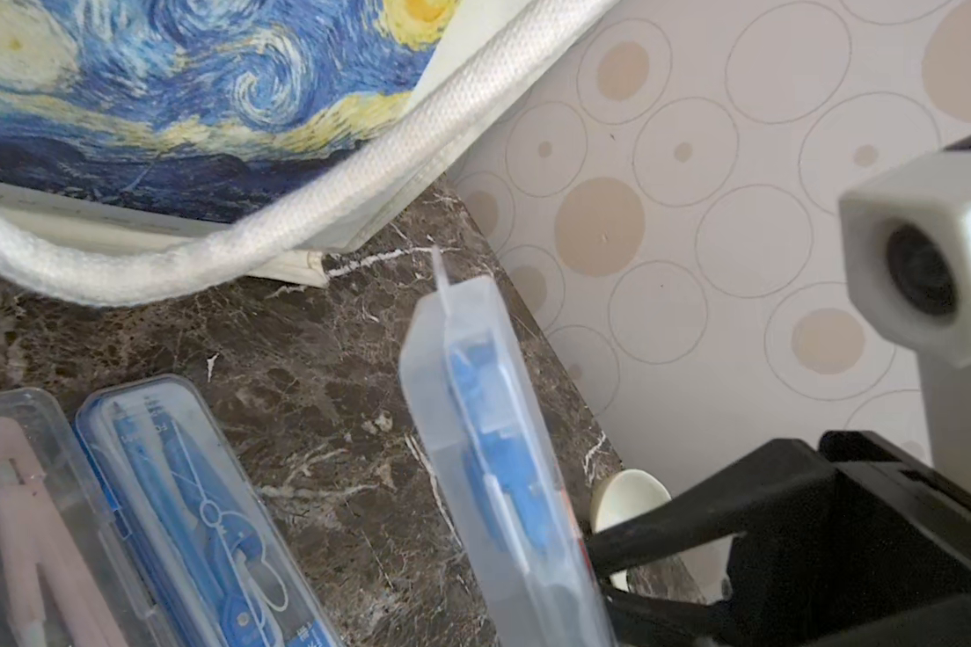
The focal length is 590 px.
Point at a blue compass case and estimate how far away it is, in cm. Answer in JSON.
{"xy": [231, 587], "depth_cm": 22.0}
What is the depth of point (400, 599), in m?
0.290
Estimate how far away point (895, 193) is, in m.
0.108
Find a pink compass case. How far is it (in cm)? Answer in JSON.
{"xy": [21, 550], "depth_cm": 18.4}
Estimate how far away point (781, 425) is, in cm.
57.7
